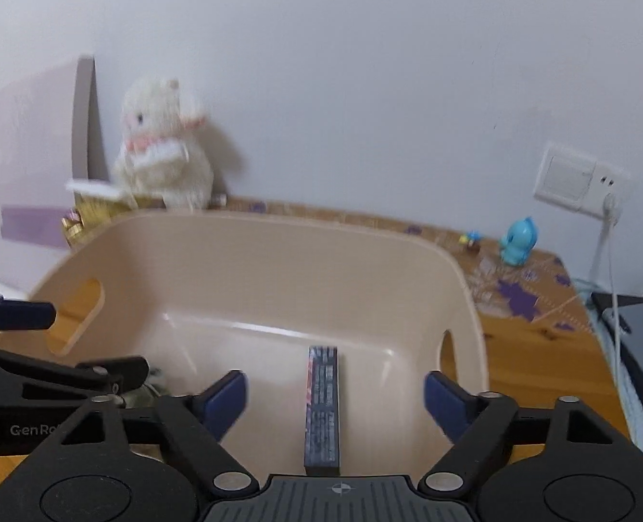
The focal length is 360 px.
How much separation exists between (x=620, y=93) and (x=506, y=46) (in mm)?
199

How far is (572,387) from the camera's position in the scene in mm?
290

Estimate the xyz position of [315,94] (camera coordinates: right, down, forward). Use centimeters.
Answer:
(-1.2, -24.6, 49.0)

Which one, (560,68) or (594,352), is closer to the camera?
(594,352)

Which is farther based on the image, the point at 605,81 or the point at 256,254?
the point at 605,81

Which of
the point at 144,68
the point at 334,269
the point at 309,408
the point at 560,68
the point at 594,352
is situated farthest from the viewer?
the point at 144,68

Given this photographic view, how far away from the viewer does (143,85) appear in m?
0.436

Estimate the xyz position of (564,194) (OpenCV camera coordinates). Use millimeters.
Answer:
(379, -115, 466)

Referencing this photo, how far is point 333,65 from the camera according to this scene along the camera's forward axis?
18.14 inches

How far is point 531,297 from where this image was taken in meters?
0.416

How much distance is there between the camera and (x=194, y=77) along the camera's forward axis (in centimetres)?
50.6

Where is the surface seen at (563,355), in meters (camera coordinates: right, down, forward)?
(0.273, 0.102, 0.329)

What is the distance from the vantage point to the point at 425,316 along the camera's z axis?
28.3 centimetres

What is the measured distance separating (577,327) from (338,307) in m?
0.317

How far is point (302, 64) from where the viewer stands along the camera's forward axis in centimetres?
46.8

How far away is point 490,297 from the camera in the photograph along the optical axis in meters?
0.411

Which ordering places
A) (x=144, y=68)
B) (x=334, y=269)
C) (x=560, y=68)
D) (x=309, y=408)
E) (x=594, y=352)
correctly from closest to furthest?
(x=309, y=408), (x=334, y=269), (x=594, y=352), (x=560, y=68), (x=144, y=68)

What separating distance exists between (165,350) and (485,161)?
48.8 centimetres

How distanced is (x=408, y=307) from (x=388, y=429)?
0.104 meters

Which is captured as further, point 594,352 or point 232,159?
point 232,159

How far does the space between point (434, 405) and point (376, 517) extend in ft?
0.251

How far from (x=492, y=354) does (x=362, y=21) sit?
45.5 cm

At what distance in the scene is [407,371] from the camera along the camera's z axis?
11.82 inches
